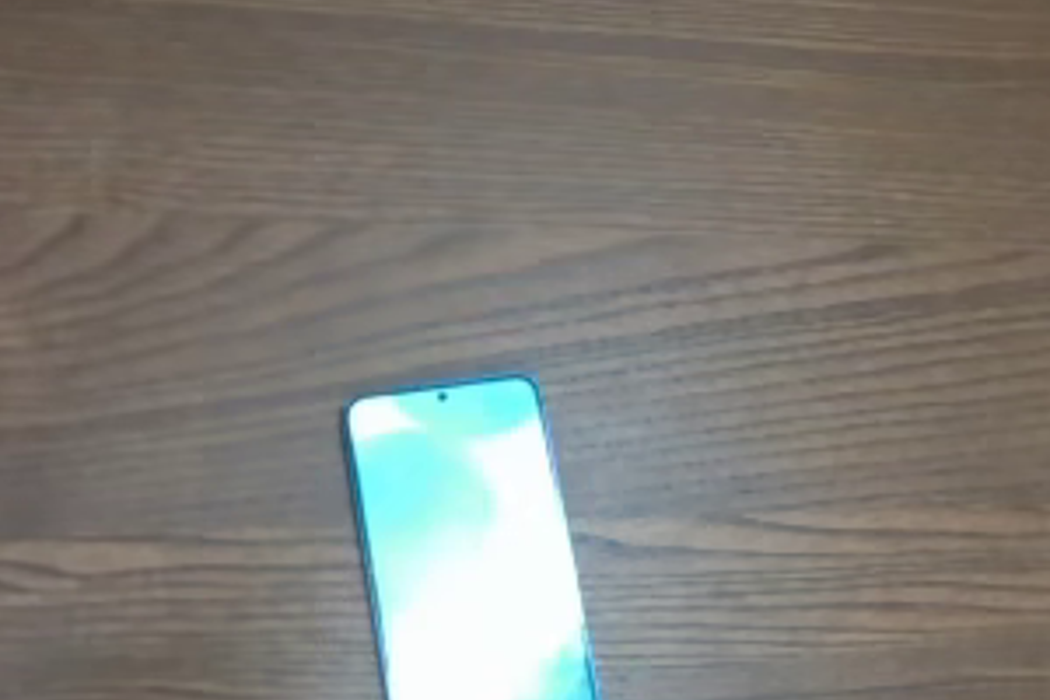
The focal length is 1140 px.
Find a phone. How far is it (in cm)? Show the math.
Position in the image: (453, 467)
Edge pixels: (375, 613), (575, 580)
Size in pixels = sqrt((575 - 375)^2 + (613 - 580)^2) = 203 px
Physical size ≈ 7.5 cm
Distance from the camera = focal length * physical size / size in pixels = 1140 * 7.5 / 203 = 42.1 cm
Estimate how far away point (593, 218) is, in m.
0.475
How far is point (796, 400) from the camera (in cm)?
48.2
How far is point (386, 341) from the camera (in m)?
0.441
